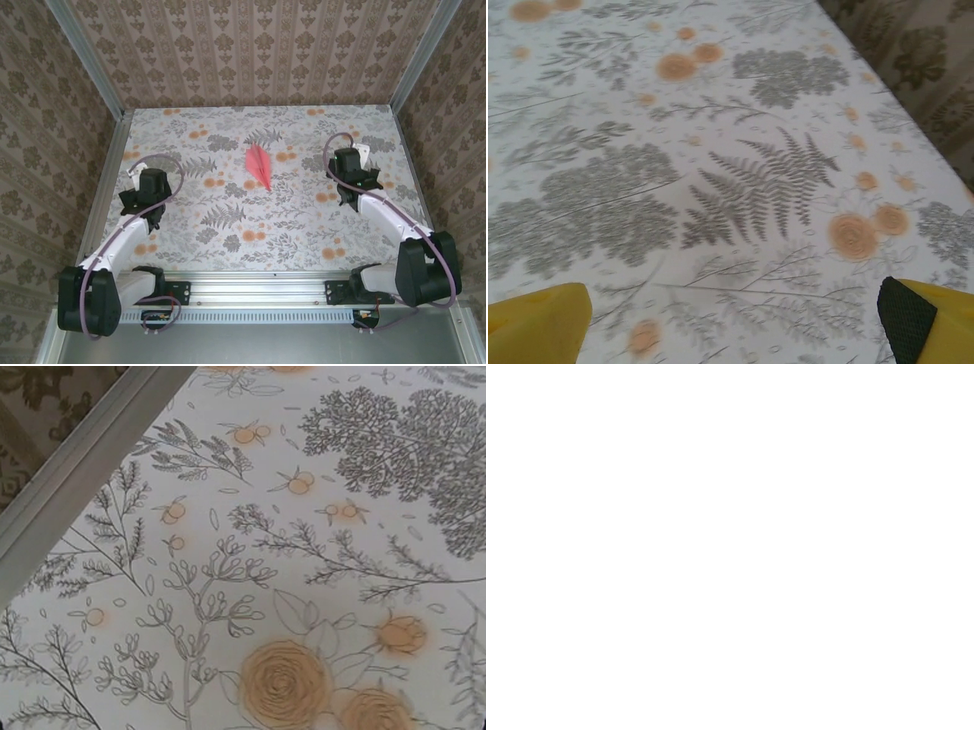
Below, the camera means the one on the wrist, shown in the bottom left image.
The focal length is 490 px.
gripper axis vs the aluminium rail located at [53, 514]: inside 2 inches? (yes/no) No.
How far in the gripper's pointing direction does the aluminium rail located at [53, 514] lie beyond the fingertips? Roughly 196 millimeters.
